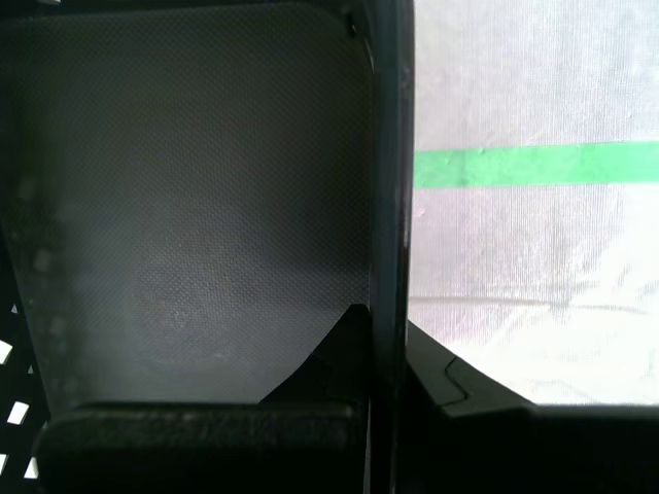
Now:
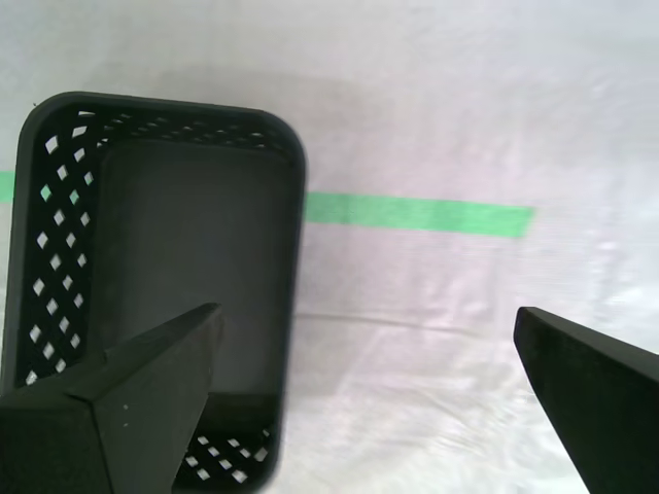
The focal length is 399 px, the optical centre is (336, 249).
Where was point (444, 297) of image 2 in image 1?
[597, 267]
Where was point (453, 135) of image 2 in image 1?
[603, 54]
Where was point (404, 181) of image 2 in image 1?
[536, 125]
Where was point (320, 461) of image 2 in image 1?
hidden
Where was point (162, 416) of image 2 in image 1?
on the gripper
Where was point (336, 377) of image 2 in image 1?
hidden
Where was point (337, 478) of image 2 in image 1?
hidden
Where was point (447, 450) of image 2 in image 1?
hidden
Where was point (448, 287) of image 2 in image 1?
[602, 254]
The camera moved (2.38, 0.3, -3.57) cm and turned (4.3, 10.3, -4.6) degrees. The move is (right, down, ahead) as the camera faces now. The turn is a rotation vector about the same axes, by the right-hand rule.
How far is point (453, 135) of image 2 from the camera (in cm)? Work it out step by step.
In image 1: (603, 54)
Lens distortion: small
Corrected for the turn = (603, 54) rotated by (-4.3, -10.3, 4.6) degrees = (515, 123)
Disparity in x = 515 − 453 = 62 px
Pixels from centre = 515 − 336 = 179 px
Depth = (focal length × move right − pixels from centre × move ahead) / disparity = (399 × 2.38 − 179 × (-3.57)) / 62 = (949.62 − (-639.03)) / 62 = 1588.65 / 62 = 25.6 cm
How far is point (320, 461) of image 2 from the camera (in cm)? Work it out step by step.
In image 1: hidden, so can't triangulate
Depth ≈ 25.2 cm
